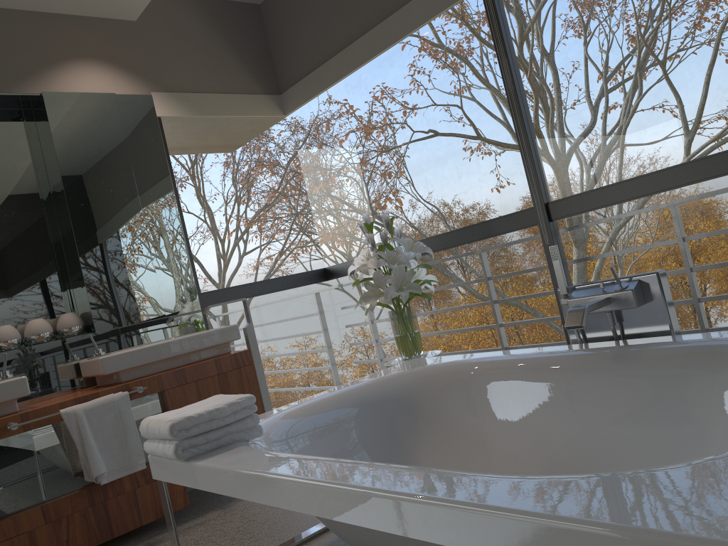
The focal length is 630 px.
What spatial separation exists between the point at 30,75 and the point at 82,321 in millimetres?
1354

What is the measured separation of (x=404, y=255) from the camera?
3.14 metres

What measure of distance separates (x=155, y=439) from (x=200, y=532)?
926 mm

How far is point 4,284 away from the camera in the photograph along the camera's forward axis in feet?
10.9

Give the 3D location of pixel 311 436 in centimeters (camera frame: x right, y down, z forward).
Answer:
(-19, 63, 234)

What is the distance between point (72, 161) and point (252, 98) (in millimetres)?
1306

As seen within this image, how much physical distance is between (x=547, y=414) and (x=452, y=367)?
0.48 meters

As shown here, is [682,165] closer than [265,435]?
No

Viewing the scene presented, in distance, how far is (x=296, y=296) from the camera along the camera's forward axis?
9.58 meters

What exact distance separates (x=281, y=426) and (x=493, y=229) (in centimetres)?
159

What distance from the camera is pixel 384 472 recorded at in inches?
52.5

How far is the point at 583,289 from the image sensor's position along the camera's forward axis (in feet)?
7.67

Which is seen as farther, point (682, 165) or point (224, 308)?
point (224, 308)

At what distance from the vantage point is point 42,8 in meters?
3.45

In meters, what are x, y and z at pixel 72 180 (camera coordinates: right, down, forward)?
(-1.57, -0.47, 3.41)

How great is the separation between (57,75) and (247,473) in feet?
9.24

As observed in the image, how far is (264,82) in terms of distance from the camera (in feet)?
14.3

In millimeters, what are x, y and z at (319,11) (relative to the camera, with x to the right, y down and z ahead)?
(-281, -1613, 3989)

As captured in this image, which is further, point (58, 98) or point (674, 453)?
point (58, 98)

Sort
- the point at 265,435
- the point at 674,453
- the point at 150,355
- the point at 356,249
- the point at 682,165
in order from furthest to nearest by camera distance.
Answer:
the point at 356,249, the point at 150,355, the point at 682,165, the point at 265,435, the point at 674,453

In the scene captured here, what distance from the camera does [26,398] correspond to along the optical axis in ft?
10.2

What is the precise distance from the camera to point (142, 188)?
3666 millimetres

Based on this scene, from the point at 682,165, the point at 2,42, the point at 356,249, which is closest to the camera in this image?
the point at 682,165
